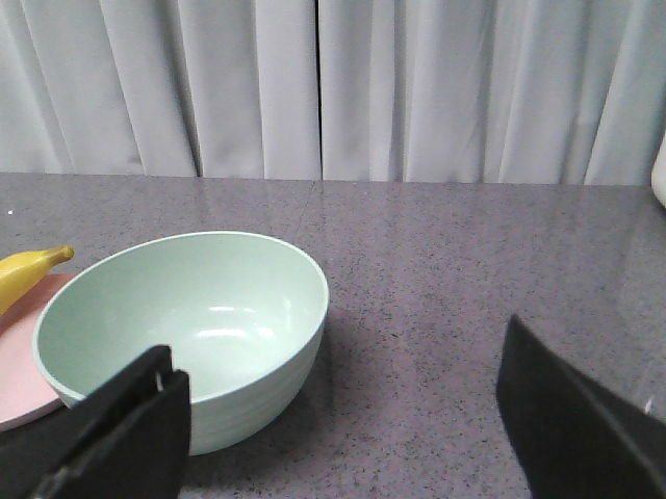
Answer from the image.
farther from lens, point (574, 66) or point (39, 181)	point (39, 181)
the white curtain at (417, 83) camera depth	68.9cm
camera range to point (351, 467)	35.2cm
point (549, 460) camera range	9.2cm
